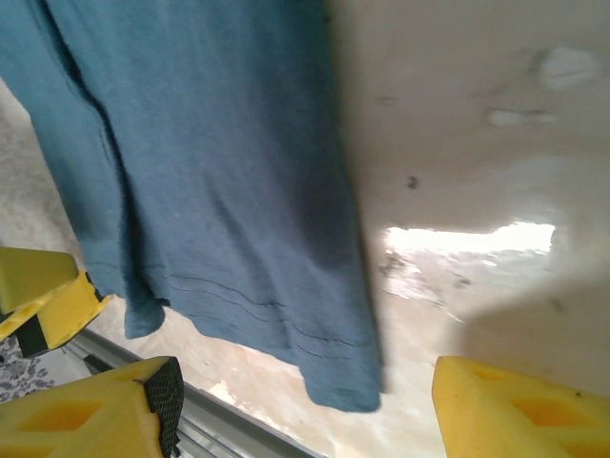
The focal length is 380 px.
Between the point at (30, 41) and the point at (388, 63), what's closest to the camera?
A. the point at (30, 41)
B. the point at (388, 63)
B

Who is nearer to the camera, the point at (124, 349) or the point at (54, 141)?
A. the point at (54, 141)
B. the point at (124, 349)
A

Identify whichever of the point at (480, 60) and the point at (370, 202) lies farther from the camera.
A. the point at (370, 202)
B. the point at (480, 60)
A

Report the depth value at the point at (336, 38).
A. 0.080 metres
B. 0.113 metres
A

